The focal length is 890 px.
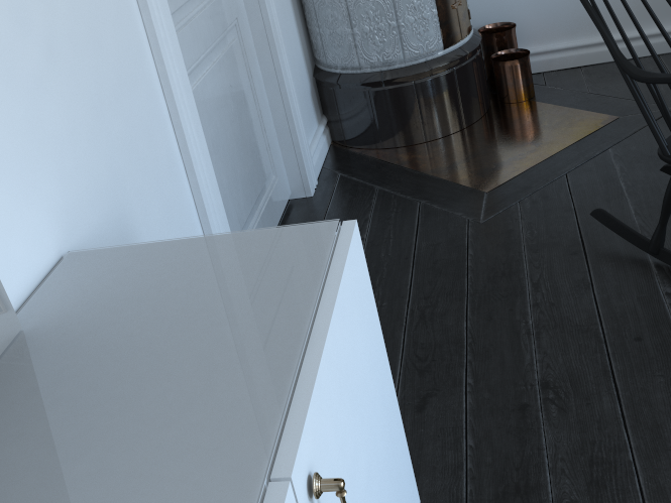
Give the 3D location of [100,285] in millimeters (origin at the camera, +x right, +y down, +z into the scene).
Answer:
(-2765, 395, 10599)

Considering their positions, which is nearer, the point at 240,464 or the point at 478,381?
the point at 478,381

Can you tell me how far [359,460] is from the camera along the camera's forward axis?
1.36 metres

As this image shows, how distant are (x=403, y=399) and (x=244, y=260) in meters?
8.62

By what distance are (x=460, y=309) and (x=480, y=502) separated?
2.33 feet

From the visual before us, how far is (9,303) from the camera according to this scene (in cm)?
141

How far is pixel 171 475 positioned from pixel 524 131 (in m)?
7.10

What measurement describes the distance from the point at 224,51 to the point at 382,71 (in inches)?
35.9

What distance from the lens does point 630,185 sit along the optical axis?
299cm

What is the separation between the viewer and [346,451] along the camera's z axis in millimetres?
1284

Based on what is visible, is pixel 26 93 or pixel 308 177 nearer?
pixel 26 93

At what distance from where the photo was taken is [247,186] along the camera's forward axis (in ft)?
9.63

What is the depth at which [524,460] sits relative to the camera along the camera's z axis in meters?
2.03

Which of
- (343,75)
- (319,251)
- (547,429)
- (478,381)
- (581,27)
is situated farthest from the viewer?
(319,251)

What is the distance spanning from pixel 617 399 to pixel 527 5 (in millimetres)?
2390

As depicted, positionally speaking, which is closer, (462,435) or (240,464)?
(462,435)

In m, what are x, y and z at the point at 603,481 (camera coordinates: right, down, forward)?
(0.54, 0.46, 1.93)

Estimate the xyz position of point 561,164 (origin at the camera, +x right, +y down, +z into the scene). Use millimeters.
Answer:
(818, -314, 3237)

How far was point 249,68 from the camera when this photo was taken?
10.1 feet

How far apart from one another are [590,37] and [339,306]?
313 cm

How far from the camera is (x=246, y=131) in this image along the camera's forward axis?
2.98 meters

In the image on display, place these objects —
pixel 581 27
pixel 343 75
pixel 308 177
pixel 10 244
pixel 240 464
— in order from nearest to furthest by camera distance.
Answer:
pixel 10 244 → pixel 308 177 → pixel 343 75 → pixel 581 27 → pixel 240 464

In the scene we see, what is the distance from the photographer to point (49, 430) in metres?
9.73
